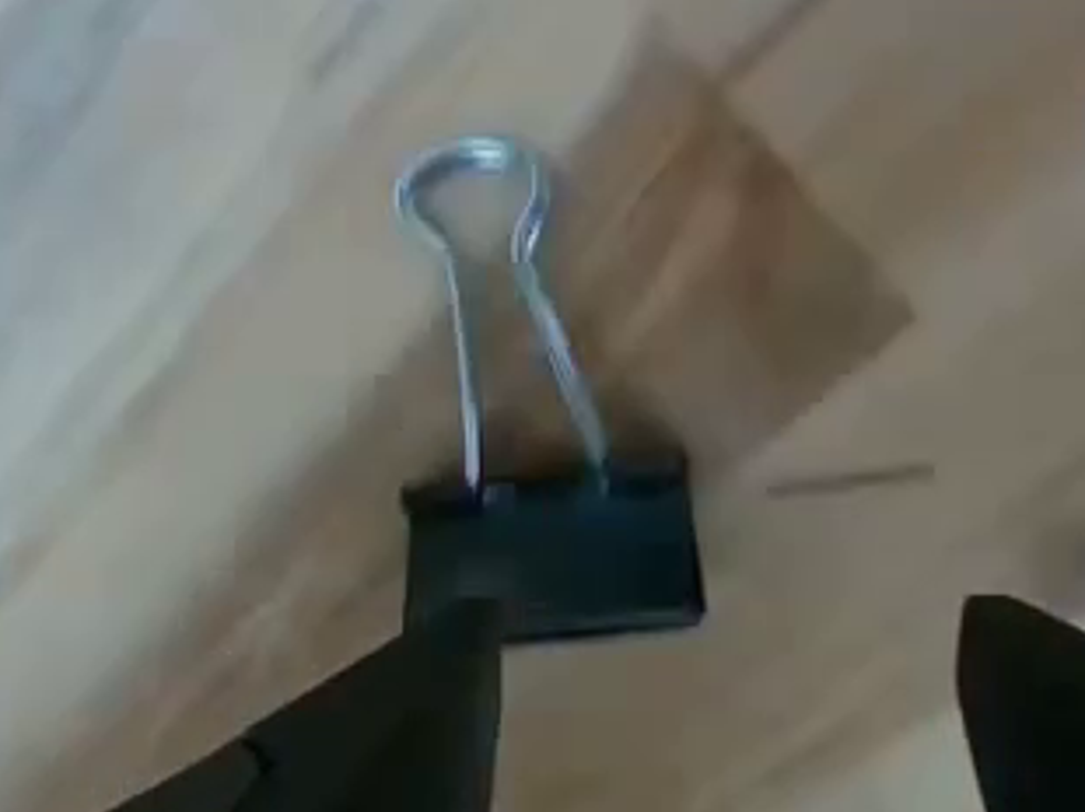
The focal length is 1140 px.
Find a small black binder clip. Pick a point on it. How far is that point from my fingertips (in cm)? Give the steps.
Where the fingertips would meet: pixel (740, 653), depth ≈ 11.0 cm
Small black binder clip: pixel (568, 544), depth ≈ 12.7 cm
Ahead = object depth - fingertip depth = 12.7 - 11.0 = 1.7 cm
Right of the fingertips ≈ -1.8 cm
Down from the fingertips ≈ -0.9 cm
Total distance = √(ahead² + right² + down²) = √(1.7² + (-1.8)² + (-0.9)²) = 2.6 cm
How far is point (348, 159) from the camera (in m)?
0.116
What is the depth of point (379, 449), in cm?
13.2
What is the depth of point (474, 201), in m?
0.117
